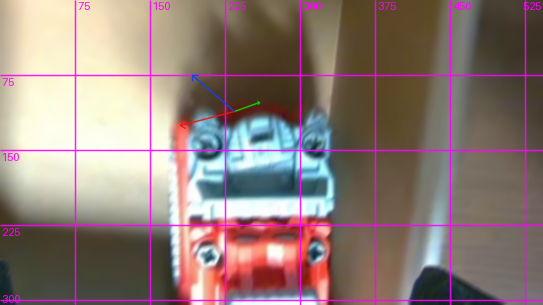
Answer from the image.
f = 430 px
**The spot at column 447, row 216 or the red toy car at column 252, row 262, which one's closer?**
The red toy car at column 252, row 262

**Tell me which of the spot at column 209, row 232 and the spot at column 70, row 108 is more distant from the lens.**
The spot at column 70, row 108

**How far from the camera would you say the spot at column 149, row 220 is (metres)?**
~0.217 m

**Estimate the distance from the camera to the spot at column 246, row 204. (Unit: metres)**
~0.157 m

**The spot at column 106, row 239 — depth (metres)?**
~0.214 m

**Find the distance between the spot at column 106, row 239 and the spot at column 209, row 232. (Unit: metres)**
~0.083 m

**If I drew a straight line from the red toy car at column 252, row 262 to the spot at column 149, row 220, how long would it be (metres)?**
~0.079 m

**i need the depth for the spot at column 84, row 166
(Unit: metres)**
~0.207 m

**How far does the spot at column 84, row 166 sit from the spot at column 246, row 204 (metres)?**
~0.100 m

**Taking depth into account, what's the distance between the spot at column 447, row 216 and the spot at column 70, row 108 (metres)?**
~0.207 m

